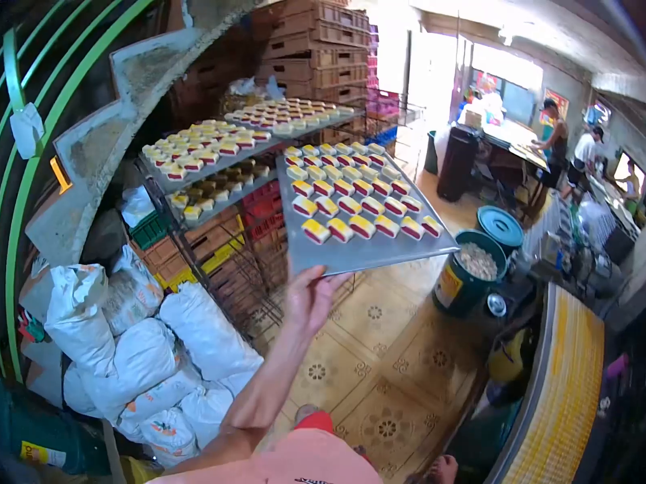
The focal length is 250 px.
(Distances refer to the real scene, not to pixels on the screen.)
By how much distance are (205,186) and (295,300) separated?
473mm

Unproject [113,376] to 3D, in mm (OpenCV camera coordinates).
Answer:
(-889, 582, 653)

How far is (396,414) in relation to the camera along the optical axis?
1.137 m

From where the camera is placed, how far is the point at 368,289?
178.8 cm

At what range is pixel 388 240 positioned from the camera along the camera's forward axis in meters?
0.448

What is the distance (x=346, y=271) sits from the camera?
422 millimetres

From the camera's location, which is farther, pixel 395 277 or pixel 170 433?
pixel 395 277

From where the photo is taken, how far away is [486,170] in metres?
2.359

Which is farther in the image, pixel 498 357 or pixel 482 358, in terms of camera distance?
pixel 482 358

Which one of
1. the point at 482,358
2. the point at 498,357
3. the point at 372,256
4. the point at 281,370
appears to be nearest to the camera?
the point at 281,370

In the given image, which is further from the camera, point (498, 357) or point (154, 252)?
point (498, 357)

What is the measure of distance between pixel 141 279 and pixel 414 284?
5.792 feet

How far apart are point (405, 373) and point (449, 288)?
59.8 centimetres

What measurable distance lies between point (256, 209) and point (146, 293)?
2.349 feet

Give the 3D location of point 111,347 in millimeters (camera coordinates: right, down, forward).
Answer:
(-875, 444, 677)

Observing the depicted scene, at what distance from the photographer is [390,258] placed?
0.438m

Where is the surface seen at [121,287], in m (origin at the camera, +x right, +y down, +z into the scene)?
(-0.873, 0.202, 0.804)

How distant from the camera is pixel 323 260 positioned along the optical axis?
0.422m

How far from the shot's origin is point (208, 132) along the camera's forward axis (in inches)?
26.20

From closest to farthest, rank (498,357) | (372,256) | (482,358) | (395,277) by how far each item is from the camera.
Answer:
1. (372,256)
2. (498,357)
3. (482,358)
4. (395,277)

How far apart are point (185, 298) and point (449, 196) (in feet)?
8.390

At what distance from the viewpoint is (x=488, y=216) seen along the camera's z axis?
152.4 centimetres

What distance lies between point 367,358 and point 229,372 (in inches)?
33.51
